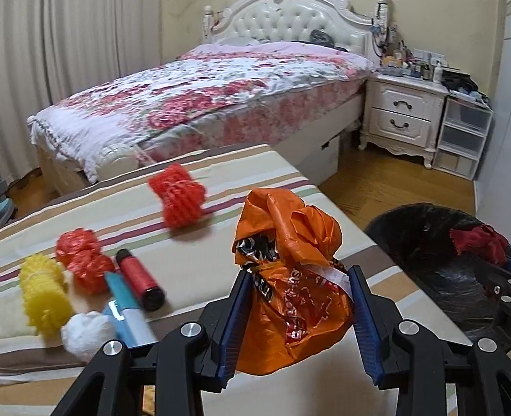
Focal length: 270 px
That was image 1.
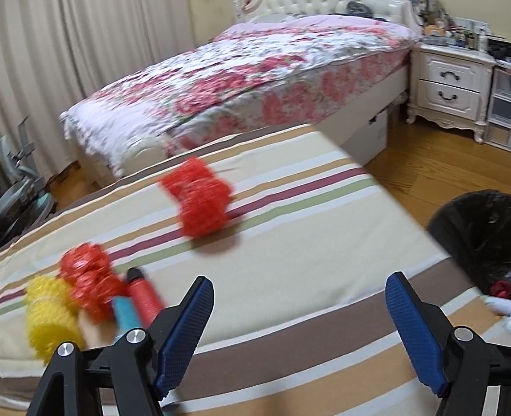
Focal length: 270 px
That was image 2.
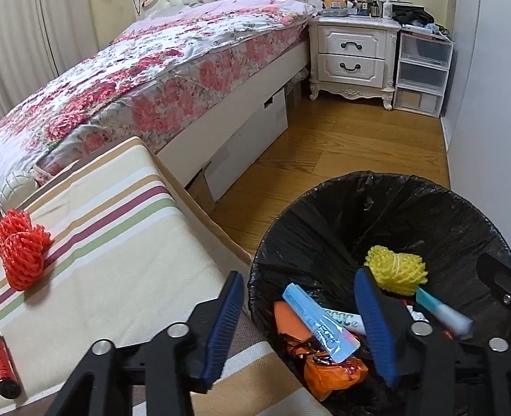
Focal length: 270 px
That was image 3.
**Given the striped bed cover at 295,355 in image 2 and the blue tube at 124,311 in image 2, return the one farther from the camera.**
The blue tube.

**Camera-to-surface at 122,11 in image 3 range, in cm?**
~215.8 cm.

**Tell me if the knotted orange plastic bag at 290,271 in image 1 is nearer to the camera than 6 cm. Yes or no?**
No.

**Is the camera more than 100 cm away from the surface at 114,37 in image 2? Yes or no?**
Yes.

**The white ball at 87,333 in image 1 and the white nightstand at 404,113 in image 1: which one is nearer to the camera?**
The white ball.

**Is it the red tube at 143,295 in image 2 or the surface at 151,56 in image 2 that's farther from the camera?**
The surface at 151,56 in image 2.

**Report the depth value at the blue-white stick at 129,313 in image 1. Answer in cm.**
~18.4 cm.

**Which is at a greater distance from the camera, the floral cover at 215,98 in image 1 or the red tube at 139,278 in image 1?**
The floral cover.

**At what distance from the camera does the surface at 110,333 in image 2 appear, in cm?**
~17.9 cm.

